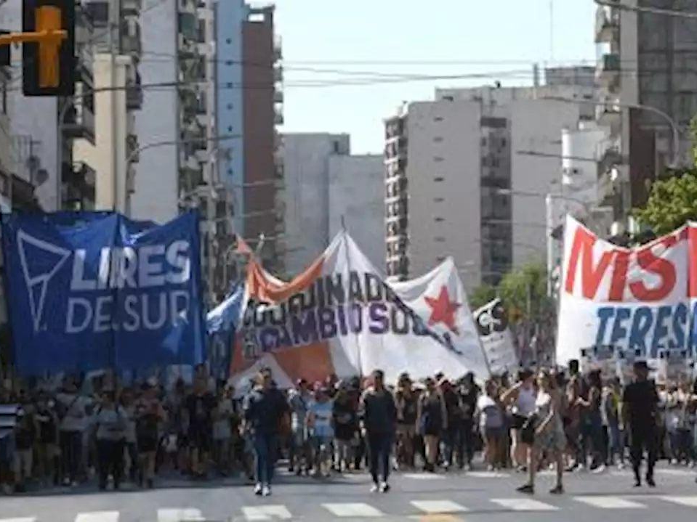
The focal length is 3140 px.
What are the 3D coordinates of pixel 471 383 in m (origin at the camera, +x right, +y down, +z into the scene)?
(1.91, 1.91, 48.73)

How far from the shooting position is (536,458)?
3651cm

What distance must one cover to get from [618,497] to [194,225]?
478 inches

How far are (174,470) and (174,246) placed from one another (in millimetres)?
5213

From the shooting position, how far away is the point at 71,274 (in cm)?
4393

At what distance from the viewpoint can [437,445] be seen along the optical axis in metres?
47.7

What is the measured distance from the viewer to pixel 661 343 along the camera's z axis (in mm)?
46475

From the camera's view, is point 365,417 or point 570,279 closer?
point 365,417

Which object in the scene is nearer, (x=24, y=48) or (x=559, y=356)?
(x=24, y=48)

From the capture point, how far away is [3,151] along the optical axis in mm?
76802

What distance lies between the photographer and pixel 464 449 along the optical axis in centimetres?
4832

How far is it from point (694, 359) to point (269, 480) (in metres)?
10.5

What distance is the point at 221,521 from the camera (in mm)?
31628

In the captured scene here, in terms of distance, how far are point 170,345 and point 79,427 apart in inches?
108

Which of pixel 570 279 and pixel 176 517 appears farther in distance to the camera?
pixel 570 279

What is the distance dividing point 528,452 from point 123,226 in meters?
6.77

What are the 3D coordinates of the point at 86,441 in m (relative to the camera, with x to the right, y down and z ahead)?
(-3.84, 2.65, 46.02)

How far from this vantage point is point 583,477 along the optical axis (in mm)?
42650

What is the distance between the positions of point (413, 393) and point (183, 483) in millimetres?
4697

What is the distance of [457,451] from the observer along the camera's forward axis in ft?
160

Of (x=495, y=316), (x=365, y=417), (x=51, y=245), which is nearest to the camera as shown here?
(x=365, y=417)

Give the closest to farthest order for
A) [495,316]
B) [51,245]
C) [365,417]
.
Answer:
1. [365,417]
2. [51,245]
3. [495,316]

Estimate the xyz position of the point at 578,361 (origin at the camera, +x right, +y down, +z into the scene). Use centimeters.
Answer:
(351, 154, 4768)
